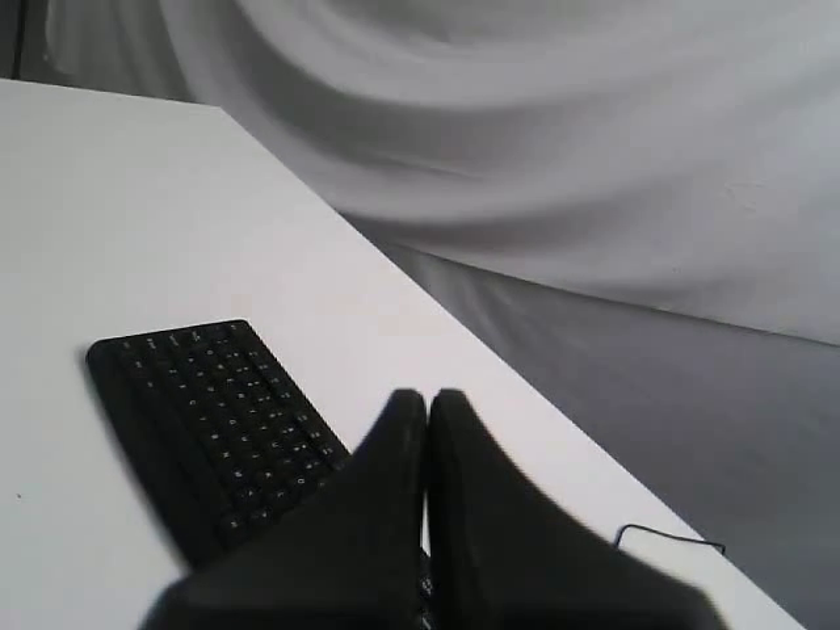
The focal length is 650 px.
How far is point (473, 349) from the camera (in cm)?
76.7
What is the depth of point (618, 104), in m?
1.093
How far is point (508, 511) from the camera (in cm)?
7.5
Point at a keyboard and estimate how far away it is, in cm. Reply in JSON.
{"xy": [229, 446], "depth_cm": 47.6}
